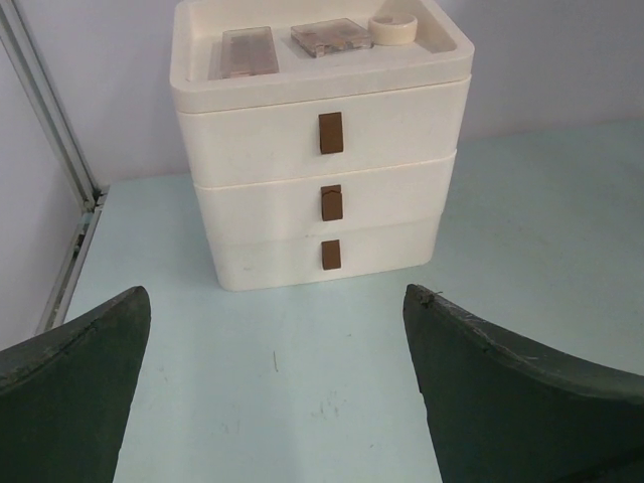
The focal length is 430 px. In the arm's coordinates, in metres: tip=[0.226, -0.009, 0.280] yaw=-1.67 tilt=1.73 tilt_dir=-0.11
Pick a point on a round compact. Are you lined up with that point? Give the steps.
Round compact: pixel (392, 29)
Where the gripper would land if lowered vertically: below the picture
Error right in the picture: about 0.111 m
Error up in the picture: about 0.351 m
Picture right, in the arm's axes = (cos(yaw), sin(yaw)) = (cos(-1.67), sin(-1.67)) = (-0.099, -0.995)
Picture up, in the arm's axes = (-sin(yaw), cos(yaw)) = (0.995, -0.099)
Move = error right * picture right + error up * picture up = 0.111 * (-0.099, -0.995) + 0.351 * (0.995, -0.099) = (0.338, -0.145) m
Goal = tip + move = (0.226, -0.009) + (0.338, -0.145) = (0.564, -0.154) m
Length of the move = sqrt(0.338^2 + (-0.145)^2) = 0.368 m
Lined up (within 0.02 m)? 0.368 >= 0.02, so no
